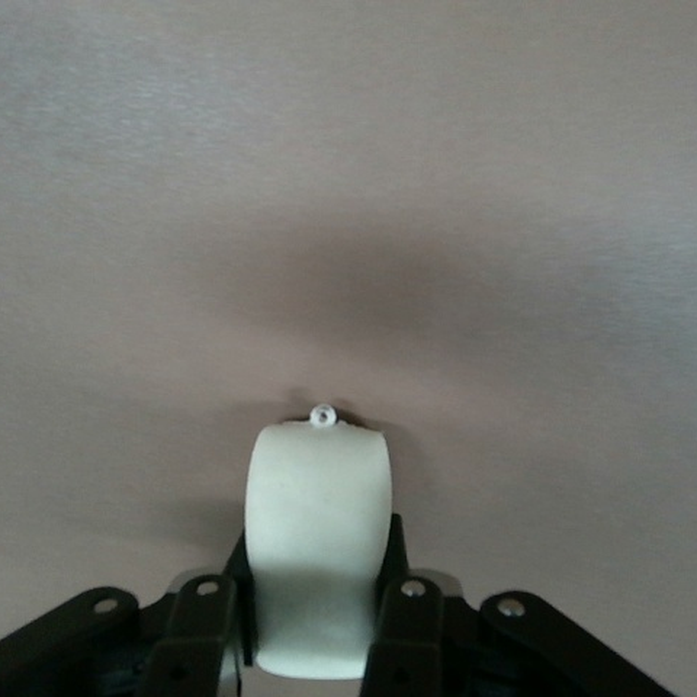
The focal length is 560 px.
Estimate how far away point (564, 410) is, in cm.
15.5
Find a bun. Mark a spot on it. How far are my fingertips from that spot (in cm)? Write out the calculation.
Where the fingertips would meet: at (323, 567), depth ≈ 16.4 cm
Bun: at (318, 537), depth ≈ 12.8 cm
Forward = object depth − fingertip depth = 12.8 − 16.4 = -3.6 cm
Right of the fingertips ≈ 0.1 cm
Down from the fingertips ≈ -2.1 cm
Straight-line distance = √(forward² + right² + down²) = √((-3.6)² + 0.1² + (-2.1)²) = 4.2 cm
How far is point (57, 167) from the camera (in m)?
0.14
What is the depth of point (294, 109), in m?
0.13
